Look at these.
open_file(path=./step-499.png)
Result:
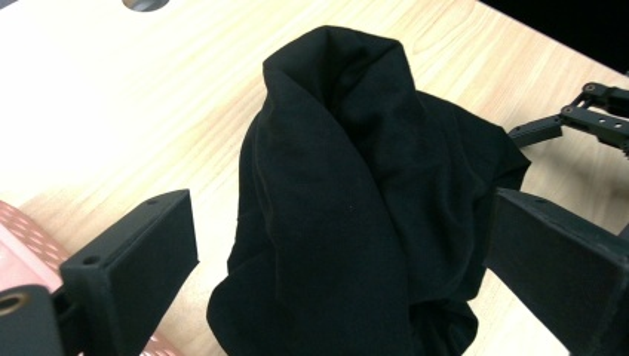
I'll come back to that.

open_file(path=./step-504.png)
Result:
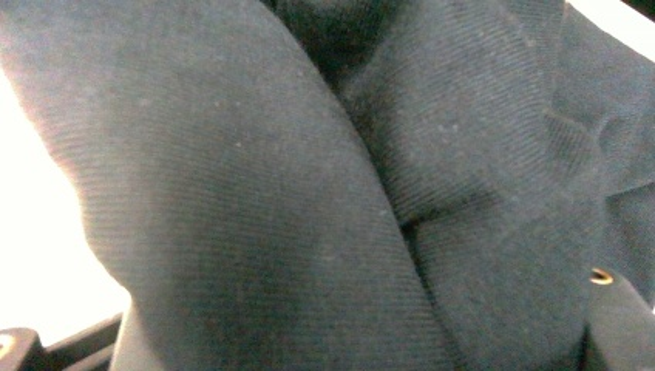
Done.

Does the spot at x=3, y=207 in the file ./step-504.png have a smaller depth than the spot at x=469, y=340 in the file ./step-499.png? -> yes
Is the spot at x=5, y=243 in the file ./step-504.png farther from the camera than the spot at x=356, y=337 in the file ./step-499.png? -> yes
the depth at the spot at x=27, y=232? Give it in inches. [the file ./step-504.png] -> 6.6
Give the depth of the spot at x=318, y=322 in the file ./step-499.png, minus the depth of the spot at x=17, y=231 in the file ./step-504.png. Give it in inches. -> -1.0
